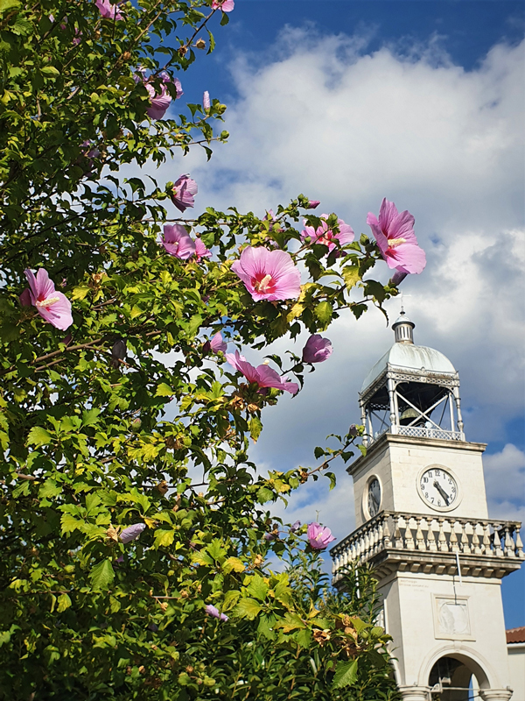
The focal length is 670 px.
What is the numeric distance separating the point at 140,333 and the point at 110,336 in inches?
7.5

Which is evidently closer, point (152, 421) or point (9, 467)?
point (9, 467)

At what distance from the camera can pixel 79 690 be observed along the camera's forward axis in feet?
19.9

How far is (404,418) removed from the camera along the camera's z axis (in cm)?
2961

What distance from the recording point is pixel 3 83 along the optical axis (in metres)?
3.46

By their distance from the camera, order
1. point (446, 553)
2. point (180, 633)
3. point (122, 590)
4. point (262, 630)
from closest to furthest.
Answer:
point (262, 630), point (122, 590), point (180, 633), point (446, 553)

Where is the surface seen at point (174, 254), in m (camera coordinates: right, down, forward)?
(-0.60, -0.66, 4.62)

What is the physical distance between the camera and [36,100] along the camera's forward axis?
4078 millimetres

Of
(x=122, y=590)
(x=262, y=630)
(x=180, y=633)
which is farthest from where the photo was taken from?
(x=180, y=633)

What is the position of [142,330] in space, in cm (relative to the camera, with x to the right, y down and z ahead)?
(-65, -11, 365)

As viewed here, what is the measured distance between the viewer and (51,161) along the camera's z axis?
11.8 ft

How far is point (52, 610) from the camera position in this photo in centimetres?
369

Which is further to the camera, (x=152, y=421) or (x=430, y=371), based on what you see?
(x=430, y=371)

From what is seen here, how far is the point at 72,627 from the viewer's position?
4012 mm

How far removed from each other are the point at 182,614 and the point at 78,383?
5.43 feet

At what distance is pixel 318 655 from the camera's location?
6852 millimetres

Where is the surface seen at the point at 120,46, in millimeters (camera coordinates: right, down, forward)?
(-876, -1869, 4137)

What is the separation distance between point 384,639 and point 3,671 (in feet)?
9.58

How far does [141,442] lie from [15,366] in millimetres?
732

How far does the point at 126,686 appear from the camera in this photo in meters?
6.36

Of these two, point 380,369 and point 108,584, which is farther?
point 380,369

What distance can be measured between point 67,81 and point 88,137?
0.77 meters

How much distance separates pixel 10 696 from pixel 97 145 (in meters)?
3.71
